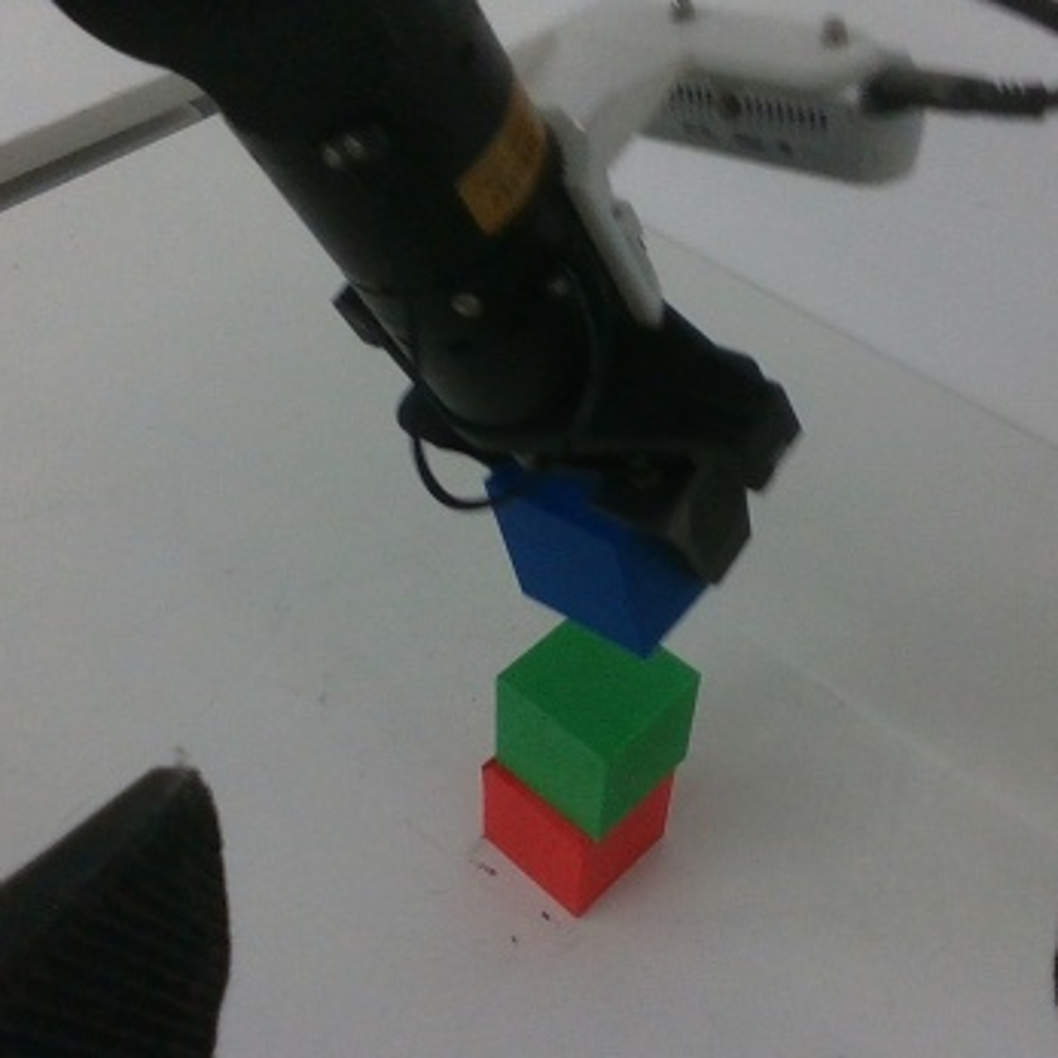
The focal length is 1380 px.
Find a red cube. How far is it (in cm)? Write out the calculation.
Location: (574, 864)
Endpoints: (486, 832), (650, 847)
Apparent span = √((650 − 486)² + (847 − 832)²) = 165 px
Real span ≈ 6.3 cm
Distance = focal length × real span ÷ apparent span = 1380 × 6.3 ÷ 165 = 52.7 cm
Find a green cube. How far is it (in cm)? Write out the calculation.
Location: (593, 702)
Endpoints: (524, 656), (665, 773)
Apparent span = √((665 − 524)² + (773 − 656)²) = 183 px
Real span ≈ 6.6 cm
Distance = focal length × real span ÷ apparent span = 1380 × 6.6 ÷ 183 = 49.8 cm
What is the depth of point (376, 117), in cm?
25.2
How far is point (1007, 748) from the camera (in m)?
0.582
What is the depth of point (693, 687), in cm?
46.8
